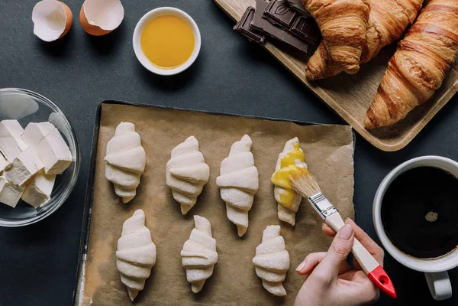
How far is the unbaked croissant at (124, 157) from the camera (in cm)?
67.7
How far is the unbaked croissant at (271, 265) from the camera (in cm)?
67.1
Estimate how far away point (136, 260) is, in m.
0.67
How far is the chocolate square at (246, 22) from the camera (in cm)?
69.7
